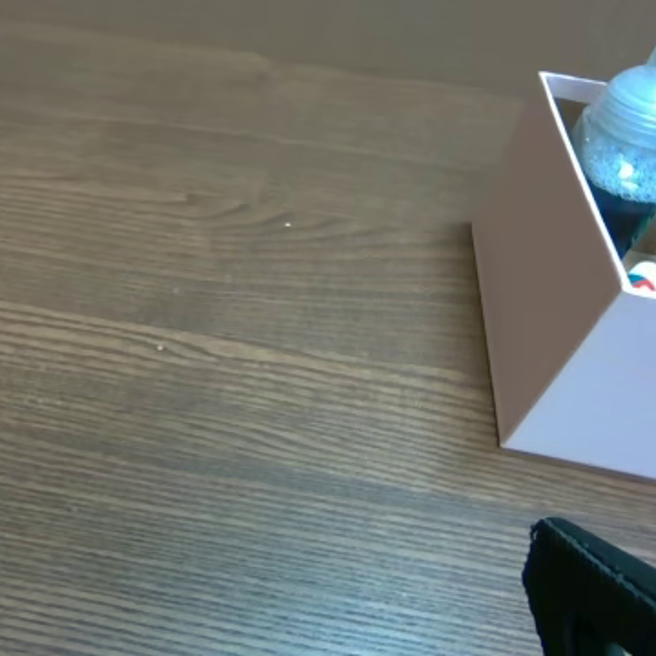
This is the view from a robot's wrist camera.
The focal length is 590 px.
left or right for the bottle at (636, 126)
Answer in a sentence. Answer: The lateral correction needed for the bottle at (636, 126) is to the right.
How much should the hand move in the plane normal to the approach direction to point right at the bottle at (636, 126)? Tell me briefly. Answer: You'd move 0.17 m to the right and 0.04 m up.
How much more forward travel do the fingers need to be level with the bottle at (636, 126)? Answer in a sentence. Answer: Counting only the direction the gripper points, the bottle at (636, 126) is ahead of the jaw tips by 0.20 m.
